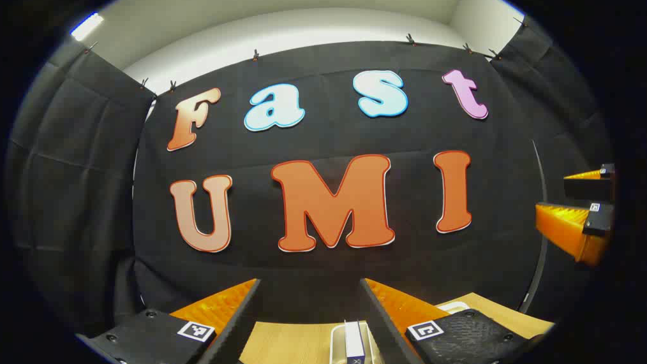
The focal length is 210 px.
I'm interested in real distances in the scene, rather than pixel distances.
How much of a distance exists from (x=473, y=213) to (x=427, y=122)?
16.60 inches

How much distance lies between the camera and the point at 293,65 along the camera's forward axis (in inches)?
29.16

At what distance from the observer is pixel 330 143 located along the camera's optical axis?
0.690 metres

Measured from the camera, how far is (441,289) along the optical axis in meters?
0.525

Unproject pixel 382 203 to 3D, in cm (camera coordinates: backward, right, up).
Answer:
(-65.5, 19.7, -7.8)

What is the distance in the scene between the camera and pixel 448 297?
509mm

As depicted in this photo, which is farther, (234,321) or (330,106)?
(330,106)

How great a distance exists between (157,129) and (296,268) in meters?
1.024

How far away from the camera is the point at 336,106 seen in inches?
27.90

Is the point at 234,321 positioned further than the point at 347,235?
No

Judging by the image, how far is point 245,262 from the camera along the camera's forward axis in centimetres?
63.6

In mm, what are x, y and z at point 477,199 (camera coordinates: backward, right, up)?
(-589, 568, -66)

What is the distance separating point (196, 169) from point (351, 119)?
63.6 centimetres

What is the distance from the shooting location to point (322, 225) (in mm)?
644

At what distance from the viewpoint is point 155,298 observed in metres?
0.627

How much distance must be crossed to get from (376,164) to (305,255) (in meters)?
0.422

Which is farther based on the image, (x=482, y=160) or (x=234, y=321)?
(x=482, y=160)

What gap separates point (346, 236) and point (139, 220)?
983 mm

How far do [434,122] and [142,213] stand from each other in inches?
54.57

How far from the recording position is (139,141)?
78.3cm

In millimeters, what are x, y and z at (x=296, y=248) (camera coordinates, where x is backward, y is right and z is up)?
(-633, -87, -250)
